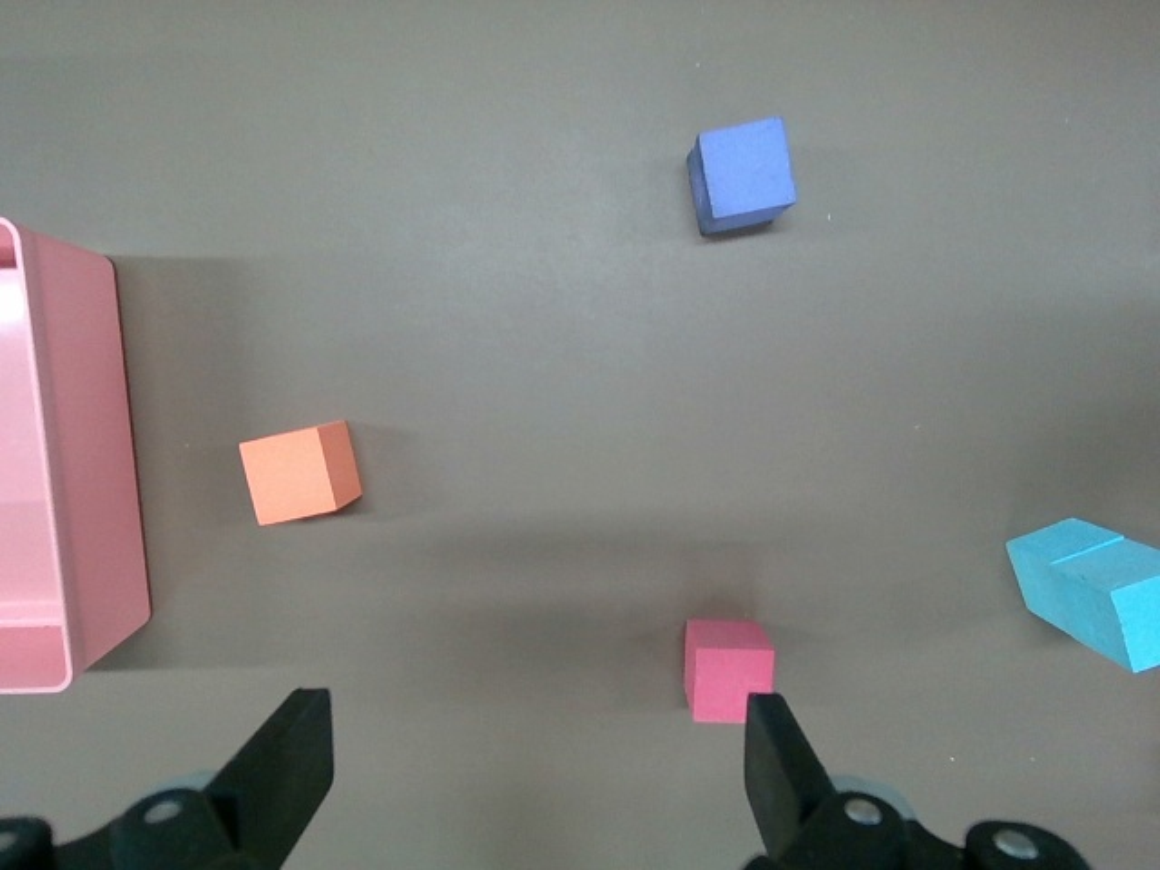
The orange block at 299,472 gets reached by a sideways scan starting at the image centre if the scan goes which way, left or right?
Left
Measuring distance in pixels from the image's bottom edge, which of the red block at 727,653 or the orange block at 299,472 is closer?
The red block
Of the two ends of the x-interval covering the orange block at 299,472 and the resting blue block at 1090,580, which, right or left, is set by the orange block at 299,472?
Left
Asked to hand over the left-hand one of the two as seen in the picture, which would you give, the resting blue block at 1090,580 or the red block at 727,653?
The red block
